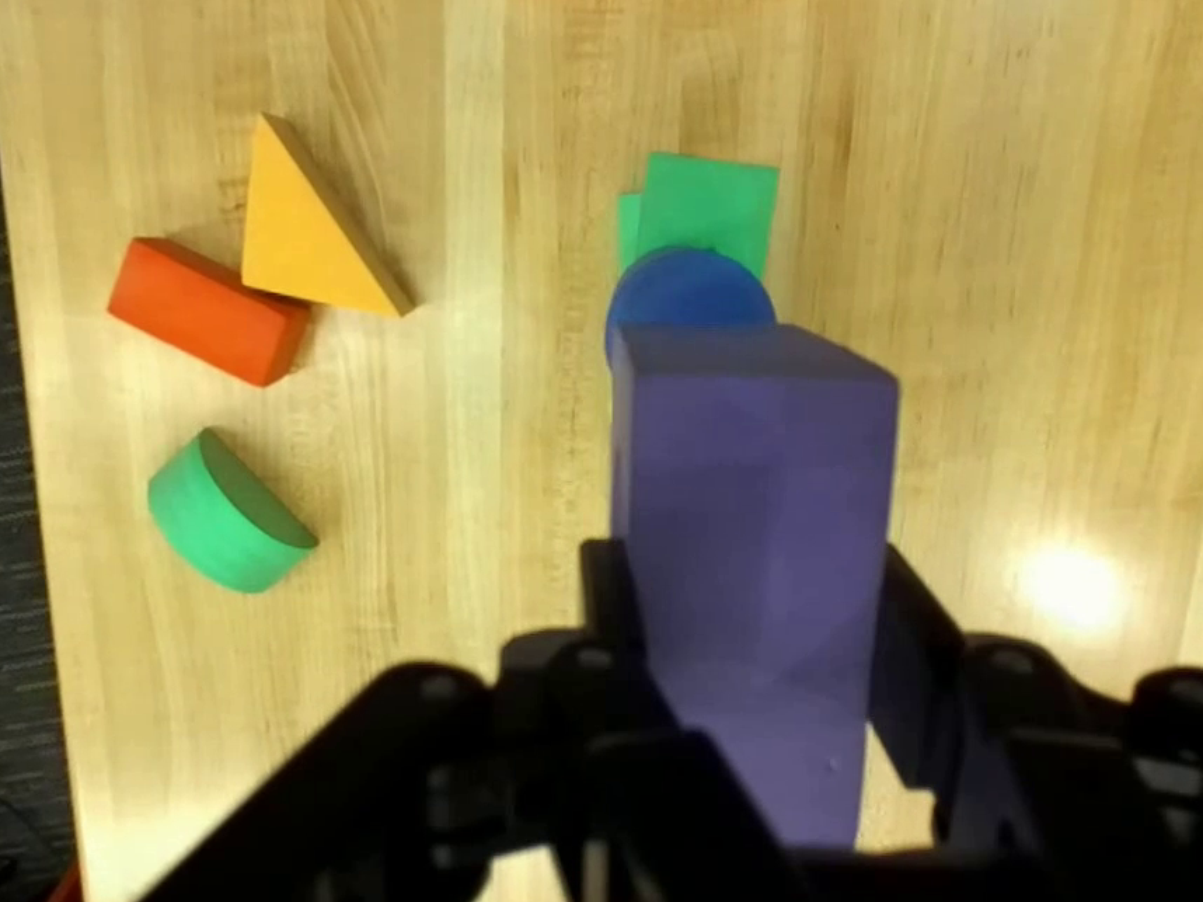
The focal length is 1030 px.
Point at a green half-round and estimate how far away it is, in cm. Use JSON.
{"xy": [225, 516], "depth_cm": 47.7}
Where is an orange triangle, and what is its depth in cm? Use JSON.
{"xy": [302, 234], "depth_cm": 44.6}
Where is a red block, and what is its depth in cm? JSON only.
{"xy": [208, 312], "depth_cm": 45.3}
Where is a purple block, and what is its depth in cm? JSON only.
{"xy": [764, 474], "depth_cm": 15.5}
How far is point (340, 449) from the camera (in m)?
0.509
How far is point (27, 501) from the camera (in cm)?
137.6
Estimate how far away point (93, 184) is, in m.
0.481
